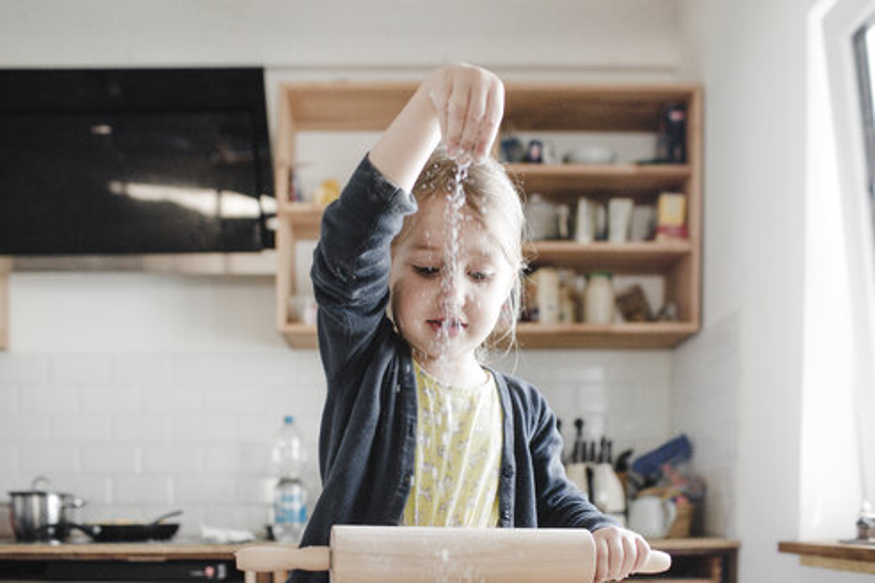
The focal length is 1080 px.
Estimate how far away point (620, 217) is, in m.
3.350
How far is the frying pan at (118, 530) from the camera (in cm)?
310.9
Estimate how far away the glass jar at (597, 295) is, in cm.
336.5
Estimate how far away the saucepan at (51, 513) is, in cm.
315.6
